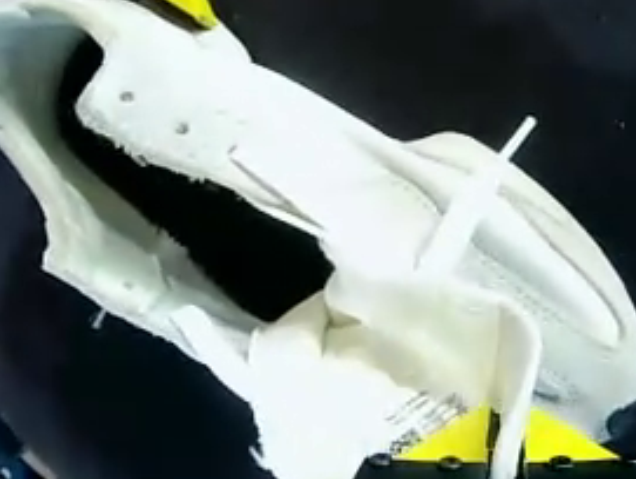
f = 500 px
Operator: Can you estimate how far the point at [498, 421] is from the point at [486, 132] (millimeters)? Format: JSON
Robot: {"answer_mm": 118}
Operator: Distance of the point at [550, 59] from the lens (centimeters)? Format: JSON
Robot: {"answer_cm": 16.6}
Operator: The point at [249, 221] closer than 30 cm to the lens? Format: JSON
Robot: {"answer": true}
